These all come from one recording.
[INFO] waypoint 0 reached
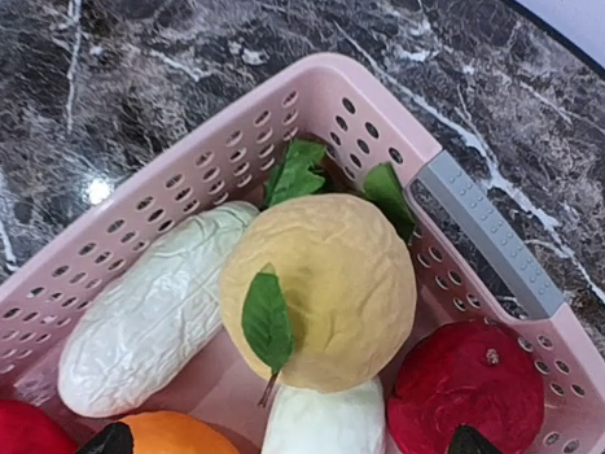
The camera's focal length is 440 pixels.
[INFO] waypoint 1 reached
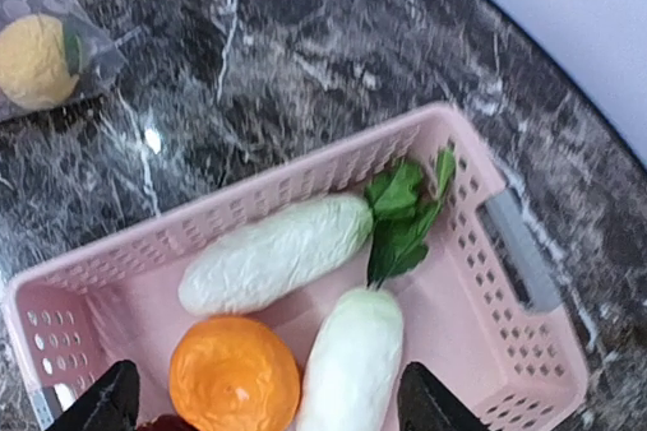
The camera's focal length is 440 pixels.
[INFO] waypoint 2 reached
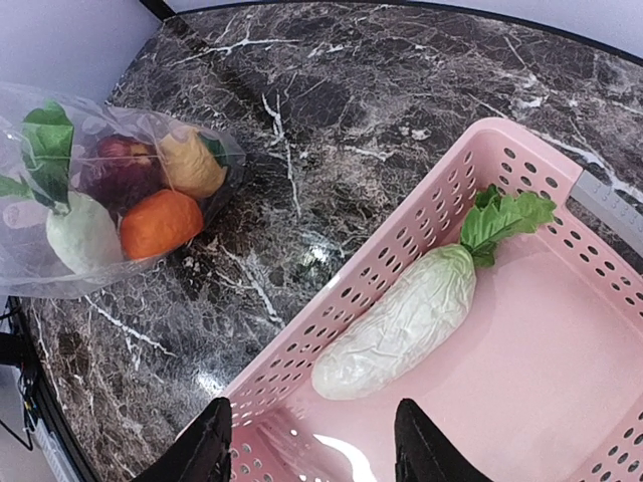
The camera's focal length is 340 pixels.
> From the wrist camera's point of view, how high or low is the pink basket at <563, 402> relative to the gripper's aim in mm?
down: 80
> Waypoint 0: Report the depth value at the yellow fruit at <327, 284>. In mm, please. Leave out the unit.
134
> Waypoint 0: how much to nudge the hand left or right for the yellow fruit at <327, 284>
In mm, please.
right: 11
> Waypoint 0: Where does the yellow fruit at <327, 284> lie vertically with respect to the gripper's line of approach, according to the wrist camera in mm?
up: 14
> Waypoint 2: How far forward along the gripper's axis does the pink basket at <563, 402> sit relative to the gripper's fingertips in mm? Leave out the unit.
45
